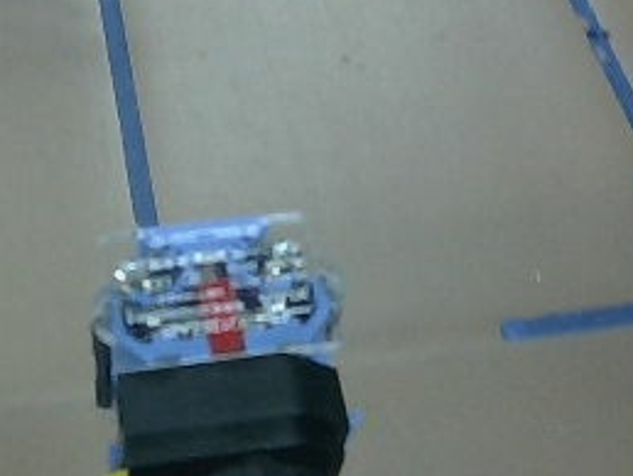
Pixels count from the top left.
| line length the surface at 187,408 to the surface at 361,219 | 14 inches |
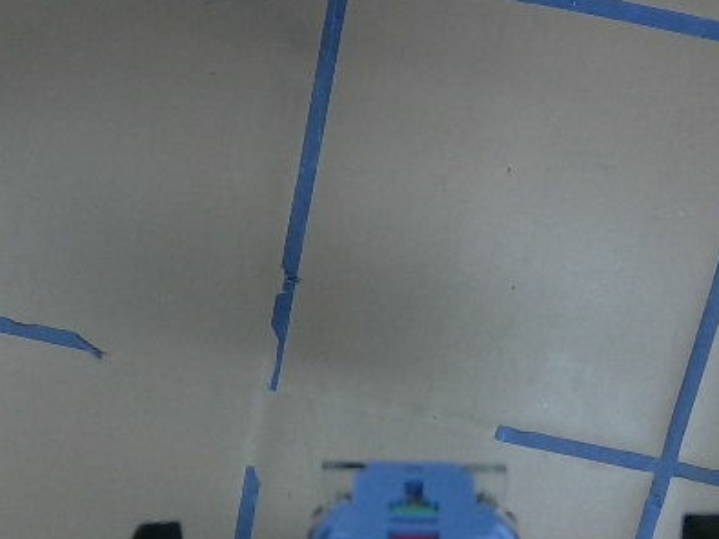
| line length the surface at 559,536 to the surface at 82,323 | 12 inches |
